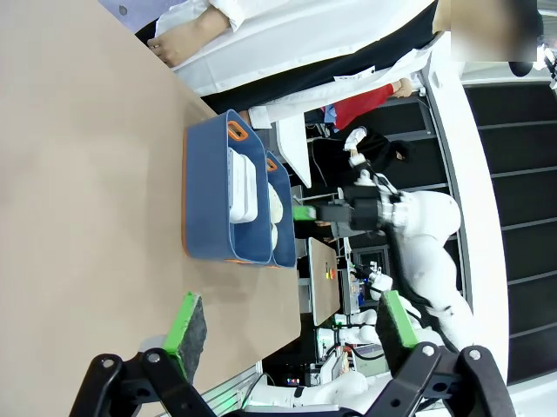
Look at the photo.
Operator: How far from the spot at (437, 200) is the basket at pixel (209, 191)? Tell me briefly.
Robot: Around 17.2 inches.
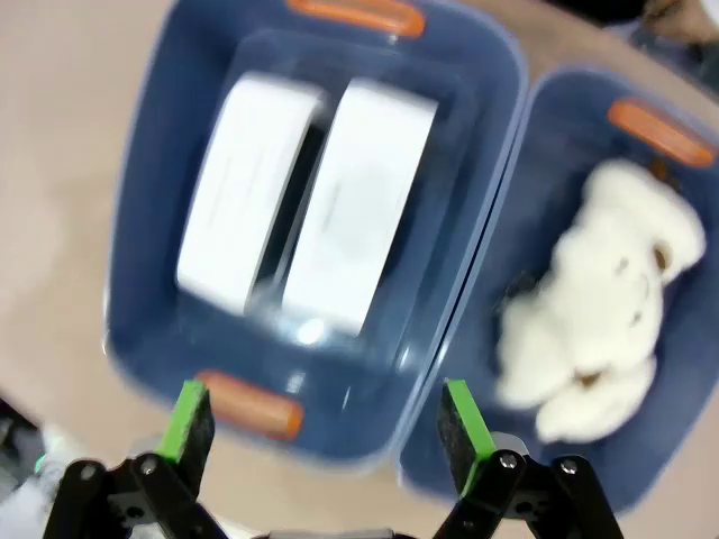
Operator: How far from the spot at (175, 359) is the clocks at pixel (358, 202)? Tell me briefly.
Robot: Around 7.2 inches.
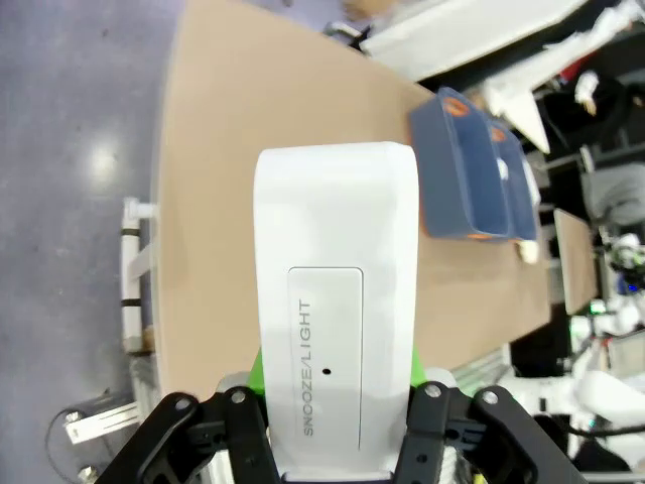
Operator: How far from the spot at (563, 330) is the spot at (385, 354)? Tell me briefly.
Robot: Around 87.2 inches.
